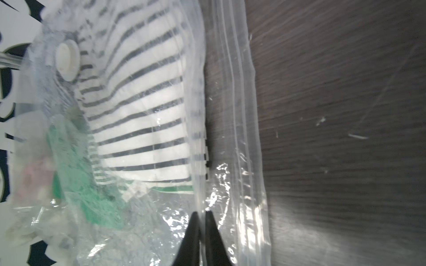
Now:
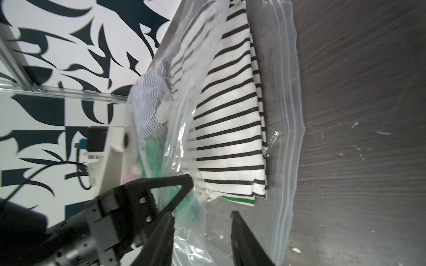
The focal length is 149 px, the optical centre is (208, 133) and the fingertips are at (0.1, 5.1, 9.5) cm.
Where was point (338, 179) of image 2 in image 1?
[290, 196]
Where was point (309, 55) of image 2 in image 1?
[268, 9]
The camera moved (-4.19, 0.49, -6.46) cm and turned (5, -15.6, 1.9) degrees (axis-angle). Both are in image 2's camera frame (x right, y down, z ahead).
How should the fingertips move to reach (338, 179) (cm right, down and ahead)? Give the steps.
In image 1: (290, 196)
Lens distortion: small
With the camera's turn undone = (290, 196) rotated by (-5, 15.6, -1.9) degrees = (364, 225)
Shift in y = 225 - 179 = 46 px
Pixels from centre = 225 - 133 = 92 px
Depth = (focal length * move down - pixels from centre * move ahead) / shift = (149 * 0.49 - 92 * (-6.46)) / 46 = (73.01 - (-594.32)) / 46 = 667.33 / 46 = 14.5 cm
Right of the camera ~ 12.7 cm
Down from the camera ~ 4.2 cm
Offset = (right, down, depth) - fingertips = (12.7, 4.2, 14.5) - (0.1, 5.1, 9.5) = (12.6, -0.9, 5.0) cm
If I closed now, would that point be between the fingertips? no
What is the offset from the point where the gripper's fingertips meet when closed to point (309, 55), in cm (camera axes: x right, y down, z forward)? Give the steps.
In image 1: (268, 9)
Lens distortion: small
With the camera's turn undone = (268, 9) rotated by (-5, 15.6, -1.9) degrees = (311, 10)
Shift in y = 10 - 55 = -45 px
Pixels from centre = 10 - 133 = -123 px
Depth = (focal length * move down - pixels from centre * move ahead) / shift = (149 * 0.49 - (-123) * (-6.46)) / (-45) = (73.01 - 794.58) / (-45) = -721.57 / (-45) = 16.0 cm
Right of the camera ~ 10.9 cm
Down from the camera ~ -7.8 cm
Offset = (right, down, depth) - fingertips = (10.9, -7.8, 16.0) - (0.1, 5.1, 9.5) = (10.8, -12.9, 6.5) cm
If I closed now, would that point be between the fingertips? no
